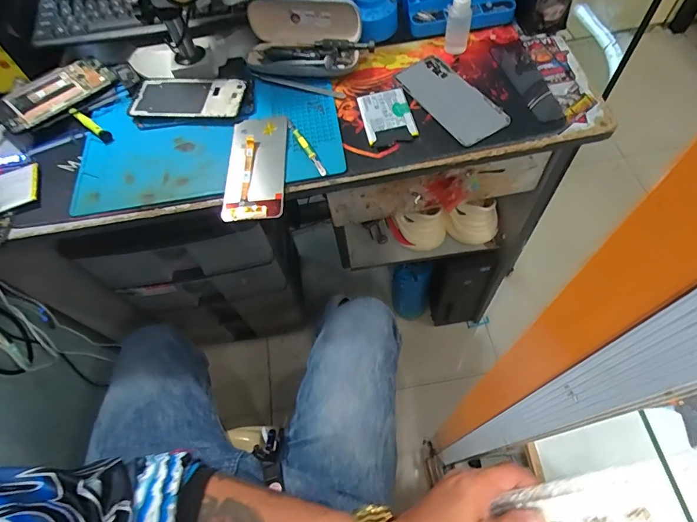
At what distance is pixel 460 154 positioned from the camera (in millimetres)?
498

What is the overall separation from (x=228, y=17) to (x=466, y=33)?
33.2 cm

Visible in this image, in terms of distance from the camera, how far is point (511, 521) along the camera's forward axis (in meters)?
0.340

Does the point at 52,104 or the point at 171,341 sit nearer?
the point at 52,104

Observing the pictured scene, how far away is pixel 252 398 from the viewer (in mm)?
1101

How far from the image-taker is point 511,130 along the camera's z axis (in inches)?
20.00

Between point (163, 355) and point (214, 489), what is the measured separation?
0.348 metres

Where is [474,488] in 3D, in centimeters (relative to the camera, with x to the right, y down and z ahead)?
(10.1, 18.3, 33.3)

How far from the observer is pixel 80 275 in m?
0.724

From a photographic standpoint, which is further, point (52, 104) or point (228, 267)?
point (228, 267)

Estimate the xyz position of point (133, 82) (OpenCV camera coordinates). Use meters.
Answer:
(-0.305, -0.253, 0.588)

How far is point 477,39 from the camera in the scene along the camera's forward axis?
591 millimetres

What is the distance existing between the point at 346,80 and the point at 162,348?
0.501 metres

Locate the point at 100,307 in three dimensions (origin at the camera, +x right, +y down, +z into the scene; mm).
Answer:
(-469, 89, 784)

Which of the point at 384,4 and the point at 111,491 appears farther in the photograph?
the point at 384,4

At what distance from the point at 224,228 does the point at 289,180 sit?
0.222 metres

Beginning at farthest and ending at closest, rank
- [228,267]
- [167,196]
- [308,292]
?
[308,292]
[228,267]
[167,196]

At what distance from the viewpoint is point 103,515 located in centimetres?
30.7

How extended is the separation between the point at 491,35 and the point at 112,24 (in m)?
0.529

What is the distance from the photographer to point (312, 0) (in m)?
0.544

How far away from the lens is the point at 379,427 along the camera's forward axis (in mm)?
505

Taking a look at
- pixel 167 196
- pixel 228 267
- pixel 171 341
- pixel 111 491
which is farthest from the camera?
pixel 228 267

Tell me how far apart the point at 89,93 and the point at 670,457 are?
0.769 metres
